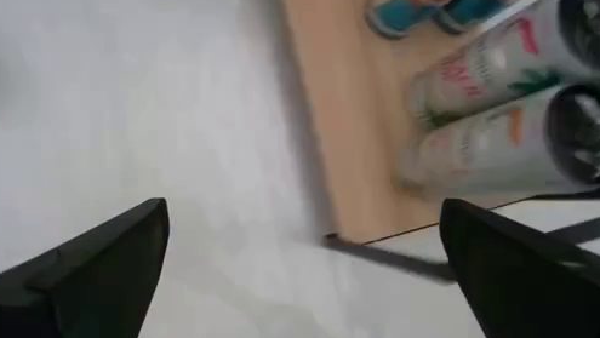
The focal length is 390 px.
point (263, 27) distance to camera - 38.0 centimeters
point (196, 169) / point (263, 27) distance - 15.4 centimeters
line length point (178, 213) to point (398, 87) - 22.7 centimeters
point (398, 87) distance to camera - 36.1 centimeters
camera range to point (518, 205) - 43.7 centimeters
